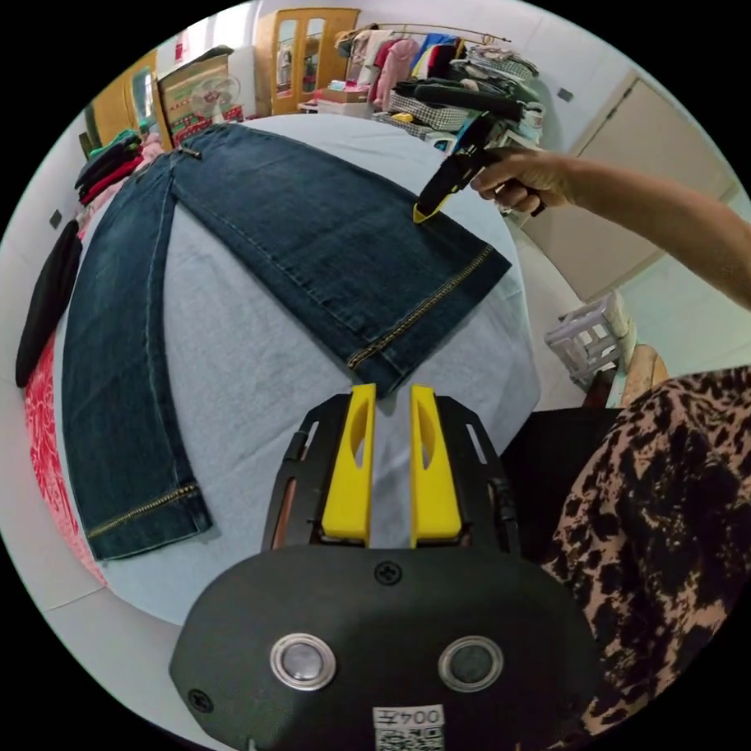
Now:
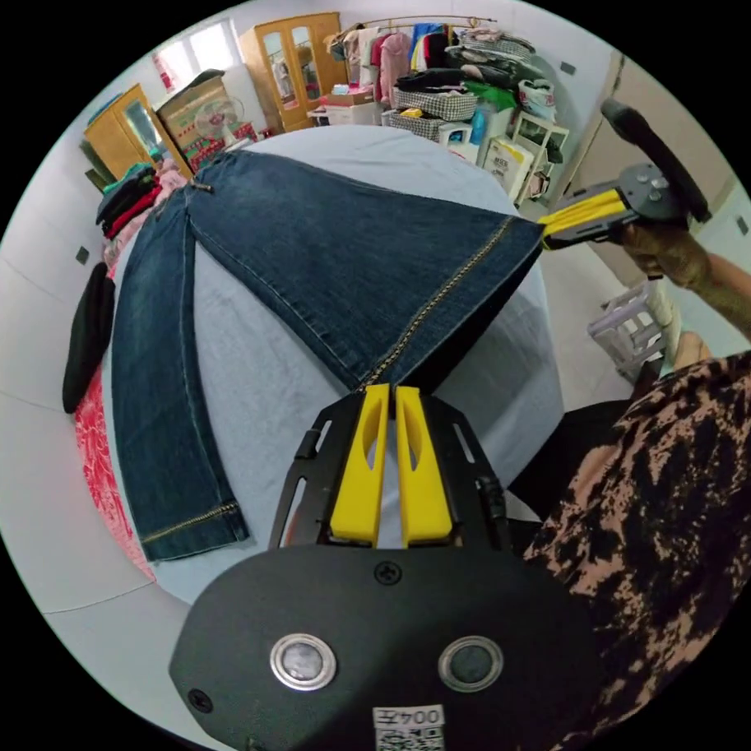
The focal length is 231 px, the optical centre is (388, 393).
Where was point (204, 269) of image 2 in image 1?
[182, 226]
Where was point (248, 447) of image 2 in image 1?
[214, 414]
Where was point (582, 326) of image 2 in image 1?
[540, 335]
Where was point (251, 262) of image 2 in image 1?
[237, 222]
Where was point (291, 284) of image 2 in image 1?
[282, 248]
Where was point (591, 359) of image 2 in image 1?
[546, 367]
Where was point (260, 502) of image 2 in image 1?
[226, 482]
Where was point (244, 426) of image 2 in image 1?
[212, 390]
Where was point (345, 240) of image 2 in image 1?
[339, 212]
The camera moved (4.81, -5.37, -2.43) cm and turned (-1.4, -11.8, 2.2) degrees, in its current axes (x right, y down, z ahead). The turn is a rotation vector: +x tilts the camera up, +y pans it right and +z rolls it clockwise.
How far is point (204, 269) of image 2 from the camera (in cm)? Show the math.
In image 1: (182, 226)
Lens distortion: too large to triangulate
Depth ≈ 38.8 cm
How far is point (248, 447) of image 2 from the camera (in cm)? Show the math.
In image 1: (214, 414)
Lens distortion: too large to triangulate
Depth ≈ 31.0 cm
